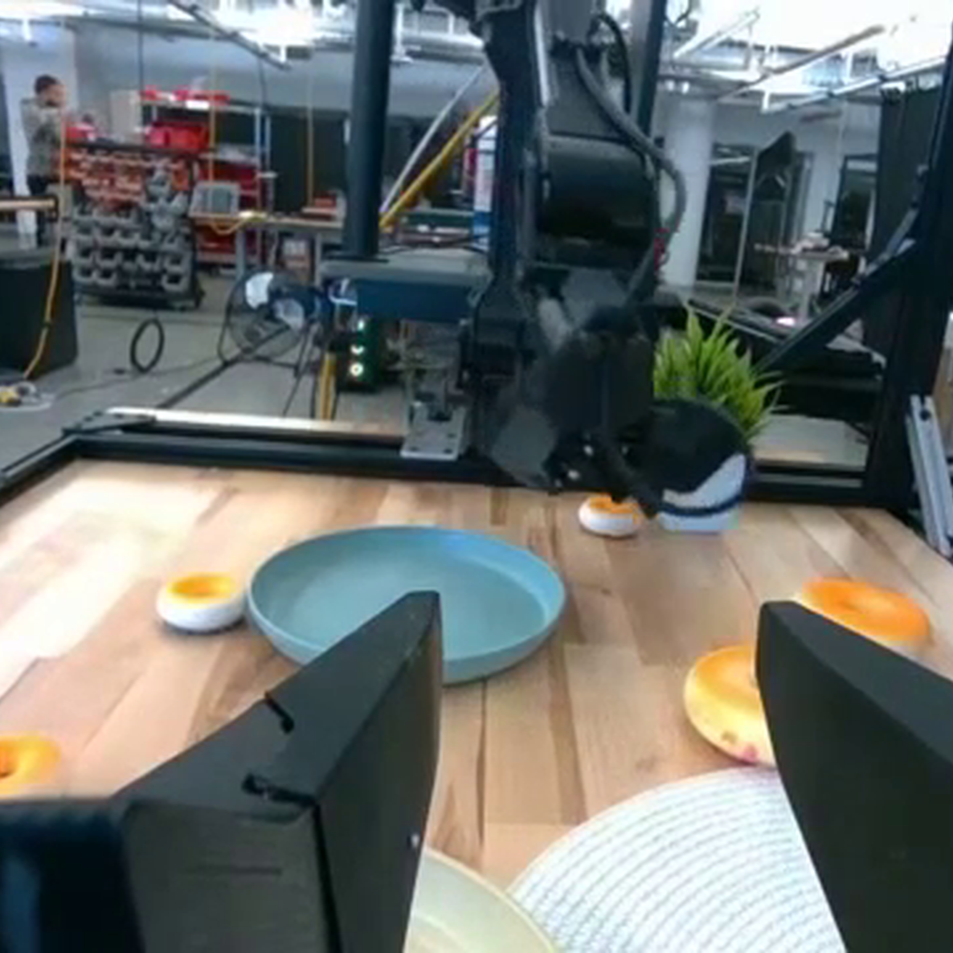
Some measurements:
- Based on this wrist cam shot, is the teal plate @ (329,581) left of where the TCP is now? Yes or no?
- yes
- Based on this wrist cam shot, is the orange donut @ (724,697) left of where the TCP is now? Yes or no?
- no
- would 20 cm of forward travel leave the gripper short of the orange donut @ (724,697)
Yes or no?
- yes
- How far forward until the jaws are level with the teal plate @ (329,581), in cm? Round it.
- 37 cm.
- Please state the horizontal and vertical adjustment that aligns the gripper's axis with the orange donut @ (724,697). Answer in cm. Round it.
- 8 cm right, 18 cm down.
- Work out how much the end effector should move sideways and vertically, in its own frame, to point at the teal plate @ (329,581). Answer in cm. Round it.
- 14 cm left, 18 cm down.
